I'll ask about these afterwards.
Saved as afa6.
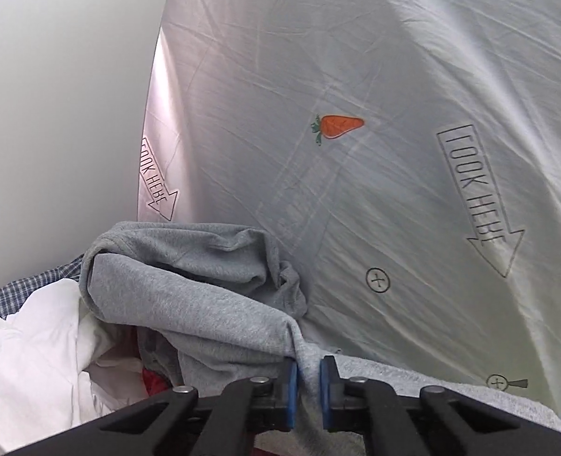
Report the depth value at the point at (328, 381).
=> 0.104 metres
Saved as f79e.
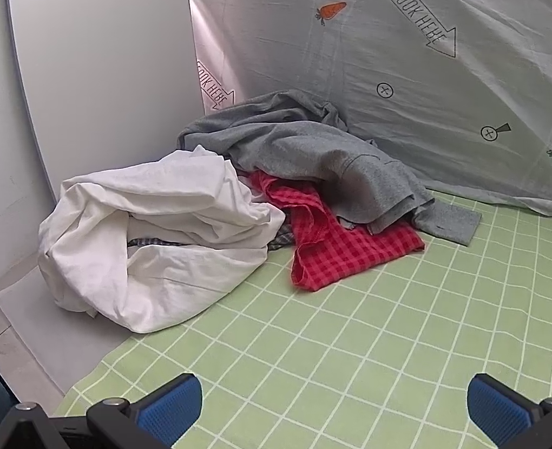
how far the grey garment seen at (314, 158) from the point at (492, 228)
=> 0.281 metres
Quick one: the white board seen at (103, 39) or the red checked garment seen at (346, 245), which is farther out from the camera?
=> The white board
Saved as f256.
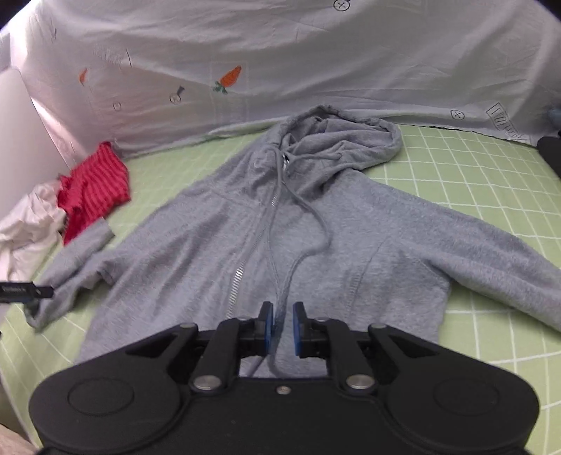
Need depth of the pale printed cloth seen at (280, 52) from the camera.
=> 0.390 metres
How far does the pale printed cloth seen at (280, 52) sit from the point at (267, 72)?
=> 0.051 metres
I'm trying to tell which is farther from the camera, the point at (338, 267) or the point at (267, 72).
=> The point at (267, 72)
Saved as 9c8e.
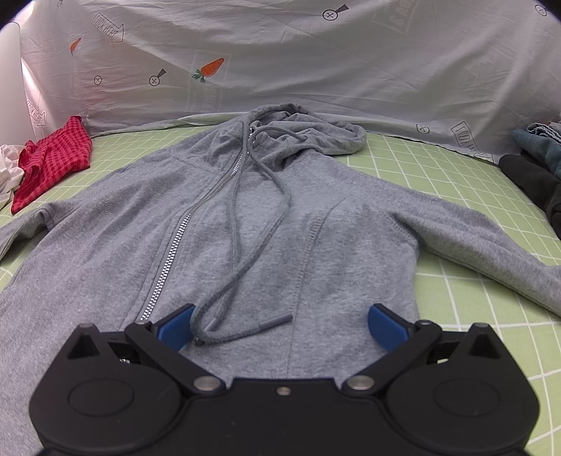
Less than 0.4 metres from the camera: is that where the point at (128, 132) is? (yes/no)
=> No
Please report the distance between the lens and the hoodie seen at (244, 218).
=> 0.209 metres
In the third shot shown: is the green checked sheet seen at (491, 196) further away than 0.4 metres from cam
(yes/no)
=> No
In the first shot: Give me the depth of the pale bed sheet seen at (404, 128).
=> 0.315 metres
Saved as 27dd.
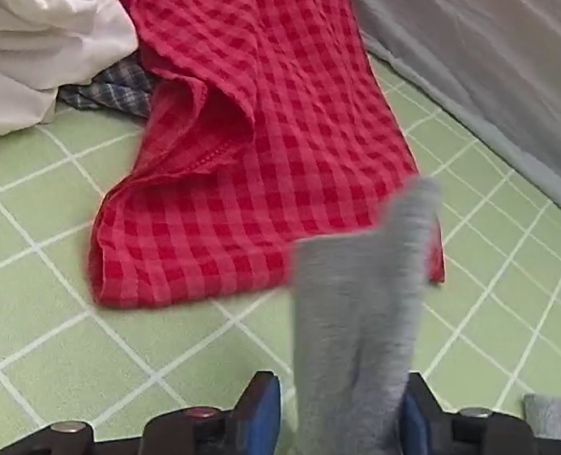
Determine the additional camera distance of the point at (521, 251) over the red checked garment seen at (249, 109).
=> 0.088 metres
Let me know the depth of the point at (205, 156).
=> 0.295 metres
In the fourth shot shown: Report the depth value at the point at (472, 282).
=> 0.172 metres
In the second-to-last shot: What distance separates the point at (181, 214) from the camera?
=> 0.214 metres
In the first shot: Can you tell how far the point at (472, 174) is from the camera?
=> 0.287 metres
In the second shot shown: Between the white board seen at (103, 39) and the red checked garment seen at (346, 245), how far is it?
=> 0.554 metres
